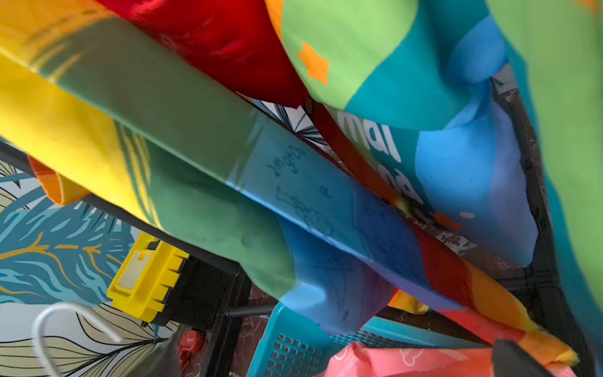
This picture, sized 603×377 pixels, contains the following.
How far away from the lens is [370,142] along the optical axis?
6.96 inches

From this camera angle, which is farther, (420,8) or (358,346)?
(358,346)

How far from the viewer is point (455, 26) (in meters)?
0.086

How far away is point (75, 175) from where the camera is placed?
11.0cm

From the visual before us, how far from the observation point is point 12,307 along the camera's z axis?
0.660 metres

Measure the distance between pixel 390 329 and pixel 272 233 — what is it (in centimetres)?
25.3

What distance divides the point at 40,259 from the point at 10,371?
0.185 m

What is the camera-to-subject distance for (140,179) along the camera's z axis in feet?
0.369

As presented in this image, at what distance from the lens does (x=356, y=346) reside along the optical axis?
0.341 m

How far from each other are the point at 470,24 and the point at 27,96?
13.0cm

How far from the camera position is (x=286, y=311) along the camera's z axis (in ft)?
1.512

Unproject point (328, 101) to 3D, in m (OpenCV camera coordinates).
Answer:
(0.012, -0.033, 0.128)

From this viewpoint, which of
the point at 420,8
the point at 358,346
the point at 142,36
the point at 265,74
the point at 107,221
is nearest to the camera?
the point at 420,8

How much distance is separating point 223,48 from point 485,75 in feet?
0.319

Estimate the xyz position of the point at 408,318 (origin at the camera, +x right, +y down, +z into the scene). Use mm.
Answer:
(125, 140, 357)

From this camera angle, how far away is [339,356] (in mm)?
339

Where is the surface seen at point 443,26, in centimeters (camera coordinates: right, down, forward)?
(4.1, -4.4, 8.6)

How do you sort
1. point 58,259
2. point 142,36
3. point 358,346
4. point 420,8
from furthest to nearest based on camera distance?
point 58,259 > point 358,346 > point 142,36 > point 420,8

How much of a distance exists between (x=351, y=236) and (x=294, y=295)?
39 mm

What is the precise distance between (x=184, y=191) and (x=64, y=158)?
35mm

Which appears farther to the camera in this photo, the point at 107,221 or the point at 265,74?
the point at 107,221

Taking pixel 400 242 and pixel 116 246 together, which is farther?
pixel 116 246

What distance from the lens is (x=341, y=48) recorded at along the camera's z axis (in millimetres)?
99
